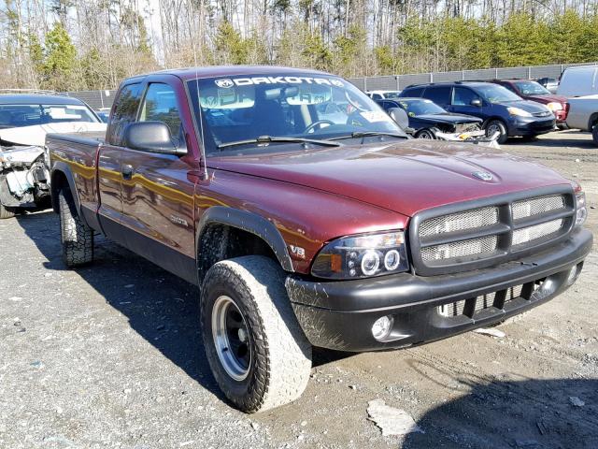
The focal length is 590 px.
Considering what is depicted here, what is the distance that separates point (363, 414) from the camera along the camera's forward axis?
10.3 feet

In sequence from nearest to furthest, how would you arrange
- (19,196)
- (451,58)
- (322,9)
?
(19,196) < (451,58) < (322,9)

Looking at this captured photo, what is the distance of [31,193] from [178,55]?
35.4m

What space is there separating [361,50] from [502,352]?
4910cm

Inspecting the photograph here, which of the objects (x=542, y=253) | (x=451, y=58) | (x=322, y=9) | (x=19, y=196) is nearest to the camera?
(x=542, y=253)

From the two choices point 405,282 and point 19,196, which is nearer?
point 405,282

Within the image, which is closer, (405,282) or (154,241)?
(405,282)

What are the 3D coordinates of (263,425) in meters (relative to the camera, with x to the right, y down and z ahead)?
(-0.19, 1.05, 3.09)

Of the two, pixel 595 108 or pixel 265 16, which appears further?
pixel 265 16

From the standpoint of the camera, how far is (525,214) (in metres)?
3.09

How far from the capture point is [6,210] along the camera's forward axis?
8.93 meters

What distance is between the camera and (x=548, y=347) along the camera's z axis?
3758 mm

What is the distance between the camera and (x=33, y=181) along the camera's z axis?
8.55 meters

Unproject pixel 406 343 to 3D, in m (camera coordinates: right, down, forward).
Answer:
(0.51, 0.57, 2.80)

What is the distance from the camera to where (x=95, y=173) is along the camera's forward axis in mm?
5141

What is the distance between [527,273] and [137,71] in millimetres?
42504

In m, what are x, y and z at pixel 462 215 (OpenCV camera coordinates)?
(0.79, -0.04, 2.85)

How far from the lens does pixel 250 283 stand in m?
2.96

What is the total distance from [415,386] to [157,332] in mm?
1969

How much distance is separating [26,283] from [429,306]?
14.4ft

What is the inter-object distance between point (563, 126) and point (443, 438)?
59.2ft

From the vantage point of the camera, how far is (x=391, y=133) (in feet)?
14.0

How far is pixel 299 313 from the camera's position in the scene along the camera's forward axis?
9.23 feet
